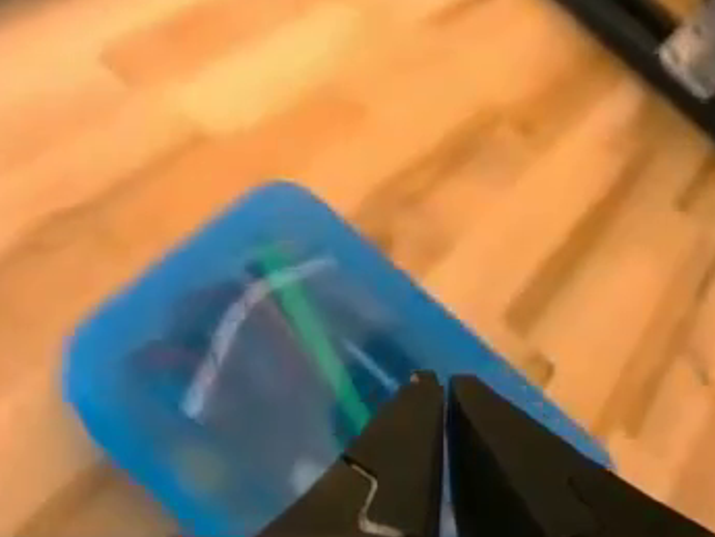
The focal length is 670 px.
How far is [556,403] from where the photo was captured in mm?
374

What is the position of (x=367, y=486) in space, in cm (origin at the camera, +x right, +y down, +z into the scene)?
(0.1, 2.2, 6.7)

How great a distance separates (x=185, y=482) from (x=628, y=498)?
24.3 cm

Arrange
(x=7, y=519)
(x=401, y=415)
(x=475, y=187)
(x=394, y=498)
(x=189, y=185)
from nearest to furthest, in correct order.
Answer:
(x=394, y=498), (x=401, y=415), (x=7, y=519), (x=189, y=185), (x=475, y=187)

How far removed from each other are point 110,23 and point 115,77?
42 millimetres

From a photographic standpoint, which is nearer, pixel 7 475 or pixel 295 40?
pixel 7 475

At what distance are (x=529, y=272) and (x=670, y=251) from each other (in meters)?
0.130

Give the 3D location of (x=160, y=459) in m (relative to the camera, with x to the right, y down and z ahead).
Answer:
(-0.081, 0.079, 0.277)

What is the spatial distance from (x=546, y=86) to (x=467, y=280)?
0.689 ft

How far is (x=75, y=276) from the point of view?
0.318m

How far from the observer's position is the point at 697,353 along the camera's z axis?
0.431 metres

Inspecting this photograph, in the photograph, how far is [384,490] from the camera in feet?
0.217

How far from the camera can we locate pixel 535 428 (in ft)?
0.266

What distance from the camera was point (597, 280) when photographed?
1.423ft

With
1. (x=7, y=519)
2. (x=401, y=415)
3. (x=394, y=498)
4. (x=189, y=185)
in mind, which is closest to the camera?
(x=394, y=498)

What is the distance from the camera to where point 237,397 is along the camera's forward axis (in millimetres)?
299

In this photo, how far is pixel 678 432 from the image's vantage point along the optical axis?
0.392 metres

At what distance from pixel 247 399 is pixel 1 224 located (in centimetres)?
14.2

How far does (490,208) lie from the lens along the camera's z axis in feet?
1.423

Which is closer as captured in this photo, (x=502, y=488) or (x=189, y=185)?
(x=502, y=488)

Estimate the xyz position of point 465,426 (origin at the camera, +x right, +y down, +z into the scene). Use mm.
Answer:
(14, 20, 85)

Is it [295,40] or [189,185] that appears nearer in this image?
[189,185]

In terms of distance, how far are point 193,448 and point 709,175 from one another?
46.3 cm
